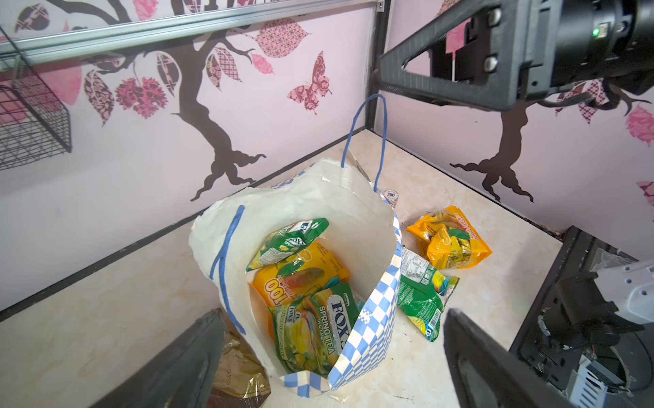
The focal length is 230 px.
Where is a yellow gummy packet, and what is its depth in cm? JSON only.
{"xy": [450, 244], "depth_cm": 50.0}
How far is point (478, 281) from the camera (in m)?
0.529
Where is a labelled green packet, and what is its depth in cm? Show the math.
Pixel: (289, 240)
Opposite edges: (253, 258), (328, 221)
Size in the image = sqrt((328 - 253)^2 + (258 - 221)^2) = 84 px
Real size ≈ 16.4 cm
Depth = focal length * real size / size in the image = 230 * 16.4 / 84 = 44.9 cm
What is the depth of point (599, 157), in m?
0.536
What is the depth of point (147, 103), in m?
0.494
